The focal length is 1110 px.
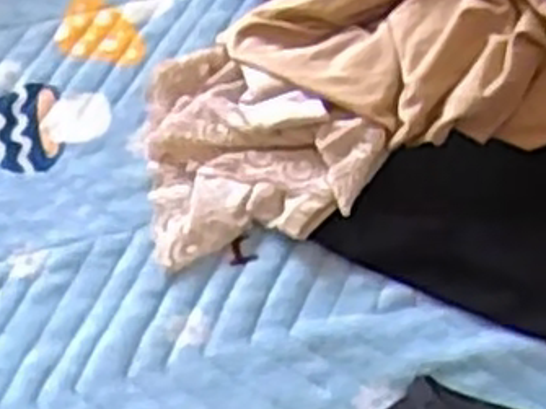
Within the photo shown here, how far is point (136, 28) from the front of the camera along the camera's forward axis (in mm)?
726

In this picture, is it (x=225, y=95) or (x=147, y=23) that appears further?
(x=147, y=23)

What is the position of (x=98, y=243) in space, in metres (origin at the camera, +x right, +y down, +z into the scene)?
(-0.095, 0.021, 0.619)

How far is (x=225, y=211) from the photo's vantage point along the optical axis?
24.06 inches

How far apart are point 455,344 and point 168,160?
20.1 cm

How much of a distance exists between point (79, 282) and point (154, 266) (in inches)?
1.59

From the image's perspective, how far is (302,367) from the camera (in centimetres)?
55.4

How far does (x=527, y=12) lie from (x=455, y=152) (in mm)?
85

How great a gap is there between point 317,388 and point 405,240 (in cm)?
9.9

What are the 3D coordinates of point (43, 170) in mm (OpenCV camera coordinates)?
(-135, -20, 665)

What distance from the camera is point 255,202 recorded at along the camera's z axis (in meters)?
0.611

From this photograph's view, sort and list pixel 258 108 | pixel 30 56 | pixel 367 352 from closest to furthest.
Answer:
pixel 367 352 < pixel 258 108 < pixel 30 56

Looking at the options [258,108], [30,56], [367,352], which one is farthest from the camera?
[30,56]

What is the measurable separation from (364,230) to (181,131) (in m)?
0.125

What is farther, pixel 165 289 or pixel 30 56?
pixel 30 56

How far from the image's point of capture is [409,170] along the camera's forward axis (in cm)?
61.1

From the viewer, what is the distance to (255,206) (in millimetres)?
611

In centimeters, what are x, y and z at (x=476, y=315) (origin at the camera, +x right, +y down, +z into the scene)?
(10.4, 5.6, 56.4)

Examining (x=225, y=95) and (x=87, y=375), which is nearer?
(x=87, y=375)

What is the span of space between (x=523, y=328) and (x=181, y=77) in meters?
0.258

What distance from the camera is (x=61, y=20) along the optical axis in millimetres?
735

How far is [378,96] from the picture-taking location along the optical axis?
0.626 metres

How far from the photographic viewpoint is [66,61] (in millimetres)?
717
